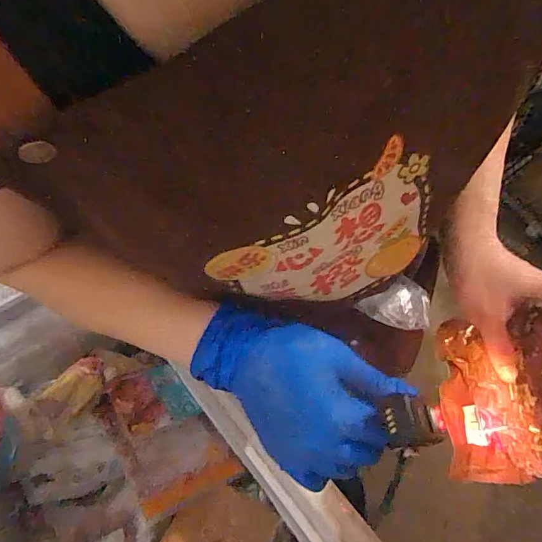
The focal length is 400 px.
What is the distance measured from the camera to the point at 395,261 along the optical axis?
11.37 inches

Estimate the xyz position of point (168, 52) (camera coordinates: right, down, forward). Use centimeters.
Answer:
(-3.9, -7.9, 16.3)

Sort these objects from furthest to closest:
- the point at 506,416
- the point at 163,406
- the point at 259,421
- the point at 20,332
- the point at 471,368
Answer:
the point at 163,406, the point at 20,332, the point at 471,368, the point at 506,416, the point at 259,421

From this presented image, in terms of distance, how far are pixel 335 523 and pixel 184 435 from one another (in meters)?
0.381

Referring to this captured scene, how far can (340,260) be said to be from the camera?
262 mm

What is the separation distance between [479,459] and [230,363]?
30.9 centimetres

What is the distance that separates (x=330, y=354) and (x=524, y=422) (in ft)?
0.635

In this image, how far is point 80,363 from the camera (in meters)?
0.716

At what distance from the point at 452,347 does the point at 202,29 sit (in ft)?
1.235

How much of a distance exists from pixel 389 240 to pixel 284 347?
97 millimetres

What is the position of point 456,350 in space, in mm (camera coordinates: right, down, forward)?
(195, 87, 422)

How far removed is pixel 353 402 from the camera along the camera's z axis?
243 millimetres

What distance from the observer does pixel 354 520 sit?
42.6 centimetres

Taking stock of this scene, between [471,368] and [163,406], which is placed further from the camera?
[163,406]

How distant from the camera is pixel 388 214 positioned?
0.808 feet

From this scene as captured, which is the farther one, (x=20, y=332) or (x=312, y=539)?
(x=20, y=332)

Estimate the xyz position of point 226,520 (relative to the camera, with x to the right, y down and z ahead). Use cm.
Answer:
(-7.9, 45.1, 66.8)

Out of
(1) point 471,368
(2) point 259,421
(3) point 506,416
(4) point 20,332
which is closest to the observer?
(2) point 259,421

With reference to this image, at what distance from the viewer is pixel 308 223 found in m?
0.221

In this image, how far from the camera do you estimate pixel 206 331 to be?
272 millimetres

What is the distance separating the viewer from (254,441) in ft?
1.579

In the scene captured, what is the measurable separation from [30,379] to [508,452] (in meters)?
0.768

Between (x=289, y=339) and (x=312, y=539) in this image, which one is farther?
(x=312, y=539)
